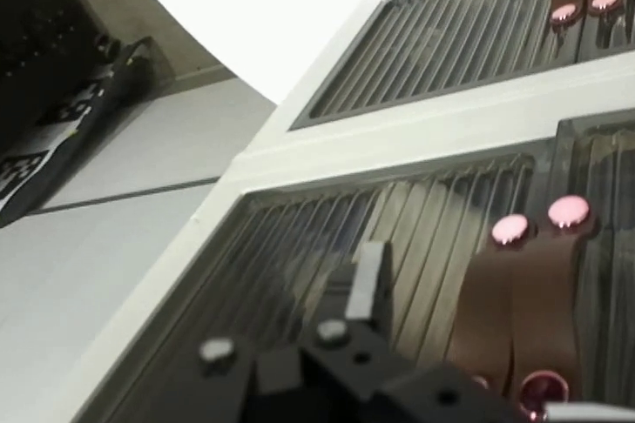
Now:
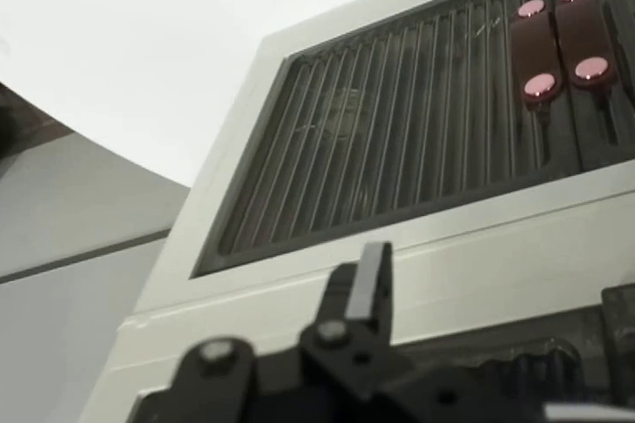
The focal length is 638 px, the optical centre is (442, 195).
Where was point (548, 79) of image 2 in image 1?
[571, 8]
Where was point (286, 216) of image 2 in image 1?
[363, 96]
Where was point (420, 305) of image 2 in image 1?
[442, 139]
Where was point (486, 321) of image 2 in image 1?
[483, 146]
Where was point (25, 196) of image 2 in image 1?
[155, 132]
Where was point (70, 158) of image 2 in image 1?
[196, 106]
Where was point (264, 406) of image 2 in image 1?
on the gripper
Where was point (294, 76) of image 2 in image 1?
[387, 13]
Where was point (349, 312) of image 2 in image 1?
on the gripper
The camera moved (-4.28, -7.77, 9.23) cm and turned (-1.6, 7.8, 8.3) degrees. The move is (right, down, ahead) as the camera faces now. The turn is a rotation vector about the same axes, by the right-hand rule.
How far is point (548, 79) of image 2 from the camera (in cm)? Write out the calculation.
Same point in image 1: (571, 8)
Lens distortion: small
With the camera's turn undone = (571, 8) rotated by (1.6, -7.8, -8.3) degrees = (454, -19)
Shift in y = -19 − 79 = -98 px
Pixels from centre = -19 − 195 = -214 px
Depth = (focal length × move down − pixels from centre × move ahead) ÷ shift = (638 × (-7.77) − (-214) × 9.23) ÷ (-98) = (-4957.26 − (-1975.22)) ÷ (-98) = -2982.04 ÷ (-98) = 30.4 cm
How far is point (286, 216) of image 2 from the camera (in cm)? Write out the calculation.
Same point in image 1: (363, 96)
Lens distortion: small
With the camera's turn undone = (363, 96) rotated by (1.6, -7.8, -8.3) degrees = (257, 94)
Shift in y = 94 − 216 = -122 px
Pixels from centre = 94 − 195 = -101 px
Depth = (focal length × move down − pixels from centre × move ahead) ÷ shift = (638 × (-7.77) − (-101) × 9.23) ÷ (-122) = (-4957.26 − (-932.23)) ÷ (-122) = -4025.03 ÷ (-122) = 33.0 cm
